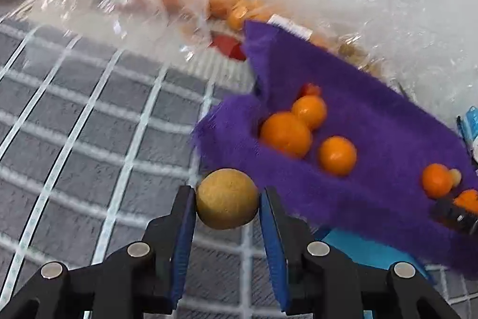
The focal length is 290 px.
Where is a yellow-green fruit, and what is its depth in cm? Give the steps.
Pixel: (227, 194)
Edge pixels: (227, 168), (227, 229)
Size in the image = 229 - 168 = 61 px
Actual size: about 2.5 cm
Depth = focal length * actual size / size in the image = 290 * 2.5 / 61 = 11.9 cm
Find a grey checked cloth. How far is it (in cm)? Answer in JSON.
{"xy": [36, 145], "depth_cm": 15.8}
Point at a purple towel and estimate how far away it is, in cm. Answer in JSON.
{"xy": [382, 202], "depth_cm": 18.3}
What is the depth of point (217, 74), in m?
0.29
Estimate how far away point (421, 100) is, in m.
0.38
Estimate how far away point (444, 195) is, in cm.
24.9
